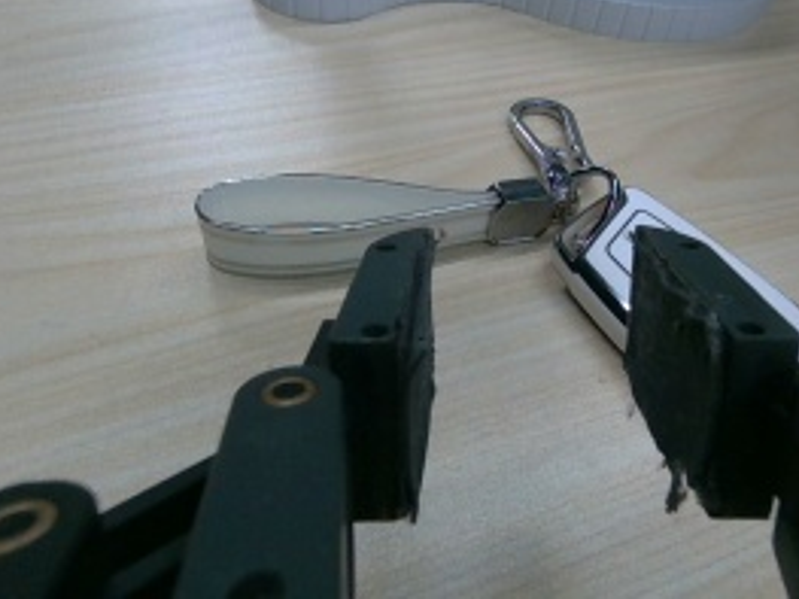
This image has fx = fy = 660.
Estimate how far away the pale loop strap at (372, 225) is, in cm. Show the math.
Actual size ≈ 7.0 cm
Edges: (202, 225), (490, 225)
Apparent size = 490 - 202 = 288 px
Distance from the camera = focal length × actual size / apparent size = 660 × 7.0 / 288 = 16.0 cm
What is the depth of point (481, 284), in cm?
16.9
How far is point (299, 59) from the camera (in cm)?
22.8
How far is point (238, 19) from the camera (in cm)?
24.1
